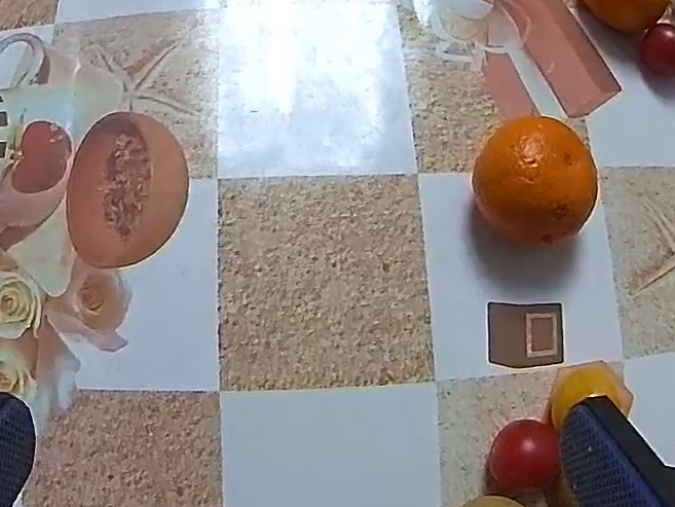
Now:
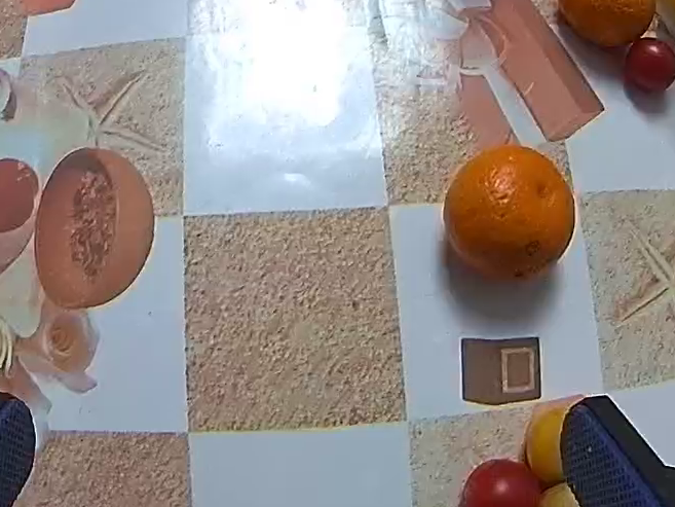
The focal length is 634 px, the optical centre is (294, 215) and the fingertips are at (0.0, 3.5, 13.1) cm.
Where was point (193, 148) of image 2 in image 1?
[228, 113]
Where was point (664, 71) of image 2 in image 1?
out of view
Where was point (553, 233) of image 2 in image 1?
[579, 199]
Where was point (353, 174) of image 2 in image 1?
[384, 142]
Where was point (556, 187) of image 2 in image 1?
[581, 156]
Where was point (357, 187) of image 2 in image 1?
[387, 155]
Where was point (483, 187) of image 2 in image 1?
[513, 153]
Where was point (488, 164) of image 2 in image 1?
[517, 131]
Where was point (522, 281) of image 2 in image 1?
[548, 246]
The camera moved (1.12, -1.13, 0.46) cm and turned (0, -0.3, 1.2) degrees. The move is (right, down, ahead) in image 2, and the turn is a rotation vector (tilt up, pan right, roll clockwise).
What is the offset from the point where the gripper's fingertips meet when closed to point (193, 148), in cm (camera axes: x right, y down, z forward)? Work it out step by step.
In image 1: (228, 113)
Lens distortion: small
Without the rotation = (228, 113) rotated by (0, 0.3, -1.2) degrees = (229, 114)
Disparity in x = 229 - 193 = 36 px
Pixels from centre = 229 - 294 = -65 px
Depth = (focal length * move right - pixels from centre * move ahead) / disparity = (634 * 1.12 - (-65) * 0.46) / 36 = (710.08 - (-29.9)) / 36 = 739.98 / 36 = 20.6 cm
Right of the camera = (x - centre x) * depth / focal length = (193 - 294) * 20.6 / 634 = -3.3 cm
Down from the camera = (y - centre y) * depth / focal length = (148 - 215) * 20.6 / 634 = -2.2 cm
From the fingertips = (right, down, depth) - fingertips = (-3.3, -2.2, 20.6) - (0.0, 3.5, 13.1) = (-3.3, -5.7, 7.5) cm
Is that point where the fingertips would close? no
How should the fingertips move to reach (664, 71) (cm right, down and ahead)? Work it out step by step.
In image 1: out of view, so can't triangulate
Depth ≈ 19.4 cm
Right of the camera ≈ 13.2 cm
Down from the camera ≈ -5.1 cm
From the fingertips = (right, down, depth) - fingertips = (13.2, -5.1, 19.4) - (0.0, 3.5, 13.1) = (13.2, -8.6, 6.3) cm
Is that point where the fingertips would close? no
